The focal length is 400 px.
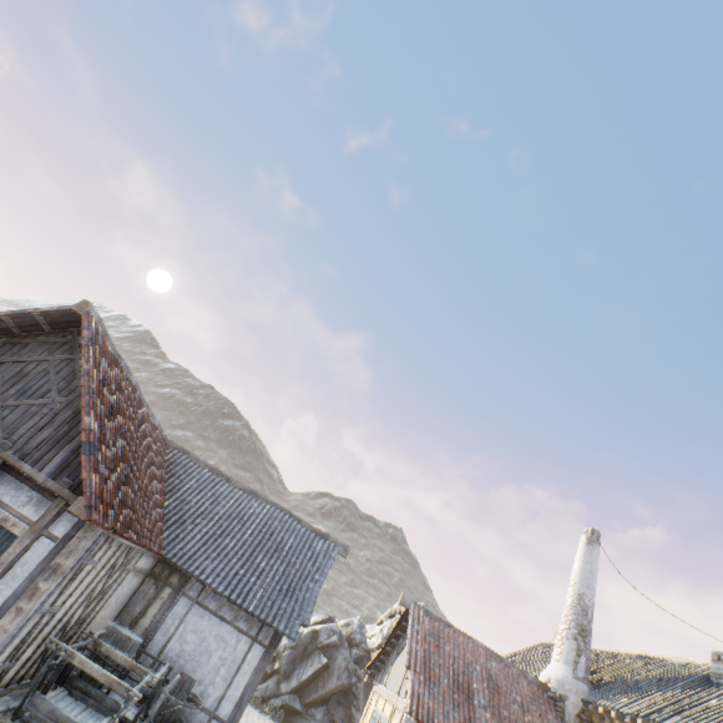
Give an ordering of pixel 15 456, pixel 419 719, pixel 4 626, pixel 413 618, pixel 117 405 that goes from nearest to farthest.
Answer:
pixel 4 626, pixel 15 456, pixel 117 405, pixel 419 719, pixel 413 618

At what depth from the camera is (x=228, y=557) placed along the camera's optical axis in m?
11.4

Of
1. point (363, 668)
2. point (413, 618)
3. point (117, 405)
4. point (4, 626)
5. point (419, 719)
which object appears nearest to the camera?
point (4, 626)

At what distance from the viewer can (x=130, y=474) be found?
880 cm

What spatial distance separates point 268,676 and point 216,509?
11.3 metres

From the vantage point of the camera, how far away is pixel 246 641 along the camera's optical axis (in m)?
10.7

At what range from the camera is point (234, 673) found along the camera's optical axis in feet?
33.5

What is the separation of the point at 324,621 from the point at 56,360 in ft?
63.8

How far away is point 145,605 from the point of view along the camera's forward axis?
1060 centimetres

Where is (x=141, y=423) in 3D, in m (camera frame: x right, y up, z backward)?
(-6.09, -1.77, -10.89)

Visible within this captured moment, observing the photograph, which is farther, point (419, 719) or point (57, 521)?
point (419, 719)

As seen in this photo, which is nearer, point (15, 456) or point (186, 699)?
point (15, 456)

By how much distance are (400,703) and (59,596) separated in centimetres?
1007

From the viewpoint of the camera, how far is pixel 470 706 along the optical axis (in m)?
11.7

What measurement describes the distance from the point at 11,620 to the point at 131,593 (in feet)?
16.6

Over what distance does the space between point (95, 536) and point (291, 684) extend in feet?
51.4

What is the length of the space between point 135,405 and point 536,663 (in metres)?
20.3

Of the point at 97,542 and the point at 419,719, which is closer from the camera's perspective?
the point at 97,542

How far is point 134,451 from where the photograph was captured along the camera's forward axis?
30.9ft

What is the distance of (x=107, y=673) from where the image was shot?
6.87m

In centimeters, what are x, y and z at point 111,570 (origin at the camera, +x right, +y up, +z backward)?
(-539, -455, -836)

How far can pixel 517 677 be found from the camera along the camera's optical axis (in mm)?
13479

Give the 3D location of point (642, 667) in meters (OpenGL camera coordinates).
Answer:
(10.40, -11.40, -14.46)
